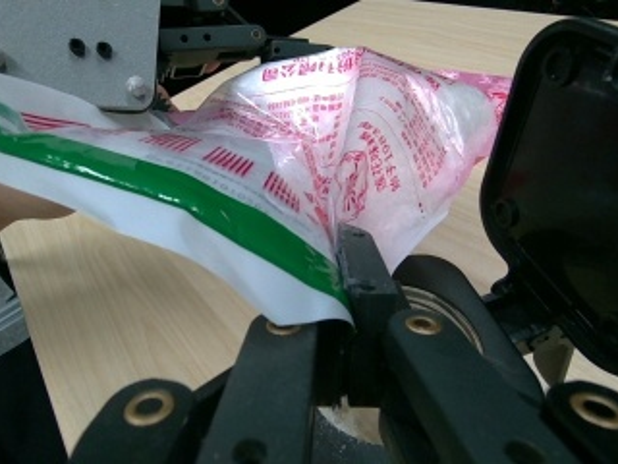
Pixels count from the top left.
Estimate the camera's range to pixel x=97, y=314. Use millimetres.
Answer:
287mm
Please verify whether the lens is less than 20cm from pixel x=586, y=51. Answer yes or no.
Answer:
yes
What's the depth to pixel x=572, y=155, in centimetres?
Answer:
11.2cm
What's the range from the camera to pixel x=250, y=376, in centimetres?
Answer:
6.1cm
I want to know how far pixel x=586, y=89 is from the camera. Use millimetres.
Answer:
104mm
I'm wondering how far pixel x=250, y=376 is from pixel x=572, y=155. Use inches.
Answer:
4.0in
